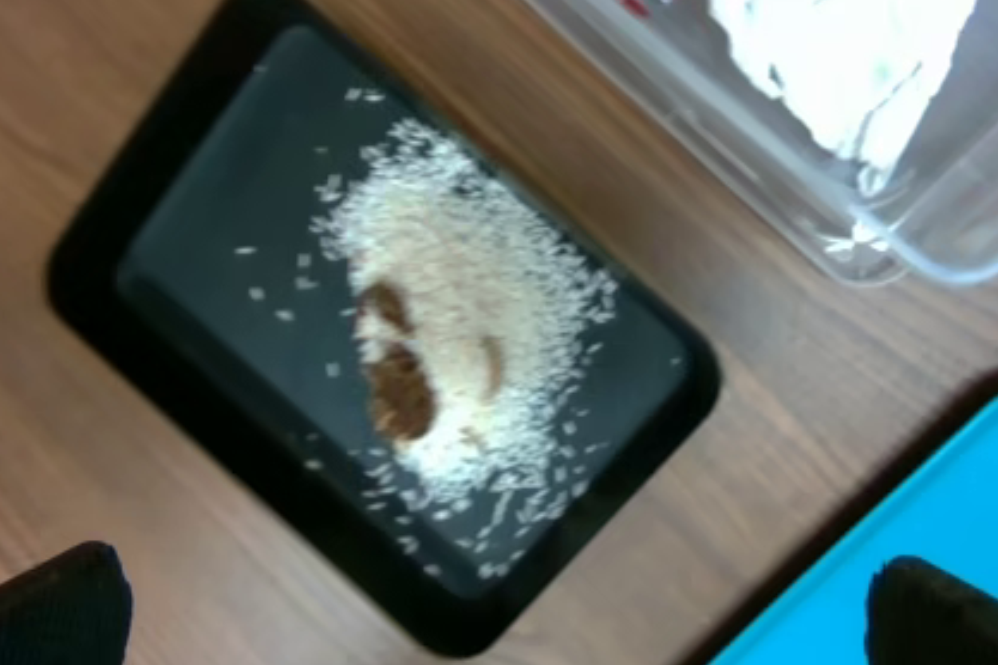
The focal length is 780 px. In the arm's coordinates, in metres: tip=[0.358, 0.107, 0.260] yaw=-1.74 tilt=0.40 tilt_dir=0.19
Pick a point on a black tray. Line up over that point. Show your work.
Black tray: pixel (190, 247)
Spot straight below the gripper: (586, 341)
Error right in the picture ~ -0.196 m
Error up in the picture ~ 0.041 m
Picture right, in the arm's axes = (cos(yaw), sin(yaw)) = (cos(-1.74), sin(-1.74)) = (-0.168, -0.986)
Picture up, in the arm's axes = (-sin(yaw), cos(yaw)) = (0.986, -0.168)
Move = error right * picture right + error up * picture up = -0.196 * (-0.168, -0.986) + 0.041 * (0.986, -0.168) = (0.073, 0.186) m
New position = tip + move = (0.358, 0.107) + (0.073, 0.186) = (0.431, 0.293) m
Length of the move = sqrt(0.073**2 + 0.186**2) = 0.200 m
Lined up before the move (within 0.02 m)? 0.200 >= 0.02, so no
